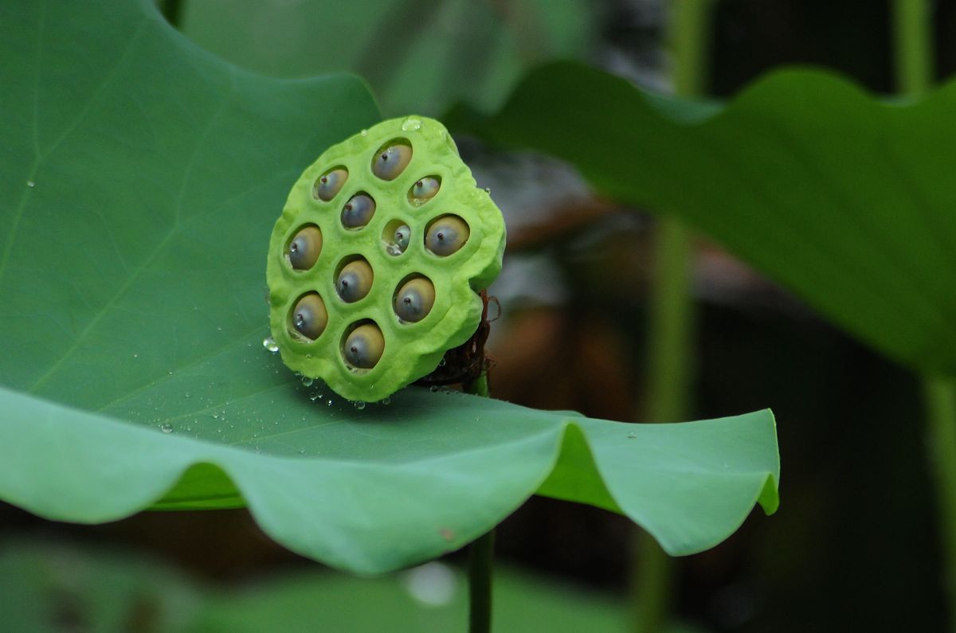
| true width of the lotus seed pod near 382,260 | 90 mm. |
